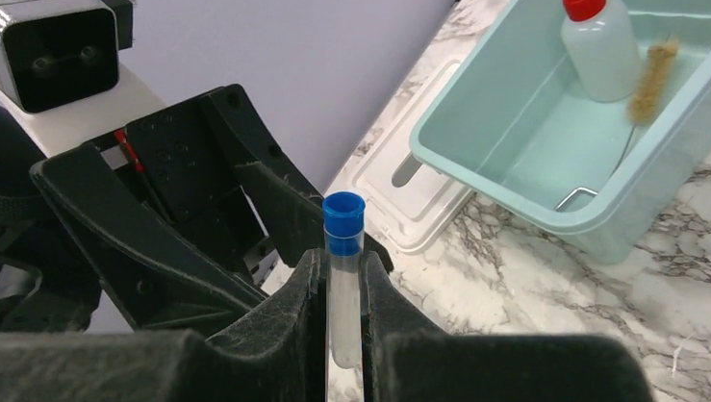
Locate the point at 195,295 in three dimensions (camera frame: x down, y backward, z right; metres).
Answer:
(0.037, -0.163, -0.062)

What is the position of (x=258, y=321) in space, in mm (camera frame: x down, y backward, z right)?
(24, -84, -19)

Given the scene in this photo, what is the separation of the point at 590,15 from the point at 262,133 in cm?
34.9

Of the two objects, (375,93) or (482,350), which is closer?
(482,350)

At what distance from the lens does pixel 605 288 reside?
37.9 cm

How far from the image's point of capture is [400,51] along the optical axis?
0.780 m

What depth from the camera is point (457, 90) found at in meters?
0.430

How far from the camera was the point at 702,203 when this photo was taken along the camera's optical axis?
0.360 meters

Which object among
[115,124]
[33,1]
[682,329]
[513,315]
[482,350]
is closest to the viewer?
[482,350]

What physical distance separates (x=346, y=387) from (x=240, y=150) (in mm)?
408

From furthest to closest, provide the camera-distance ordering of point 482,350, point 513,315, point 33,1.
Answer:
point 513,315 > point 33,1 > point 482,350

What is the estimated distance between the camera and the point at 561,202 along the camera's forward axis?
17.18 inches

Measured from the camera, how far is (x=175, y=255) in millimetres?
156

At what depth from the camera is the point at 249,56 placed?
64.5cm

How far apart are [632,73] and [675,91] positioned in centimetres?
4.4

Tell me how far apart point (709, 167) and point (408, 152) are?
1.154ft

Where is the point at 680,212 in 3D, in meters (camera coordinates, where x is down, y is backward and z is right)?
(0.010, -0.368, 0.293)

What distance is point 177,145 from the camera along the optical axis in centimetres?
19.4

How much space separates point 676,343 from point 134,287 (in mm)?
391

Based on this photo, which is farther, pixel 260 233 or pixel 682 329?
pixel 682 329

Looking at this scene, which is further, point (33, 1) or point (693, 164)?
point (693, 164)

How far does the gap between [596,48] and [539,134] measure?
115 millimetres

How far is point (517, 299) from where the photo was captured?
42.9 cm
